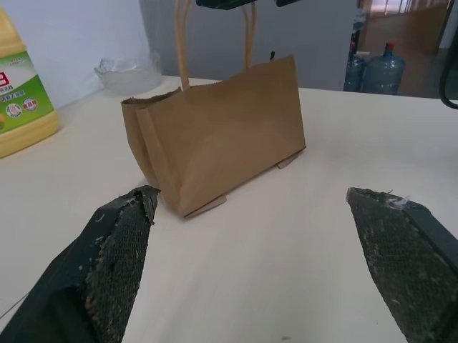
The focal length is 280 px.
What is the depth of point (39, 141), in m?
0.52
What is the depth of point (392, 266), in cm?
7.6
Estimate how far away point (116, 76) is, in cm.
65.6
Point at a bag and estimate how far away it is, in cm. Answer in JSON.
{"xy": [201, 139], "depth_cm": 29.5}
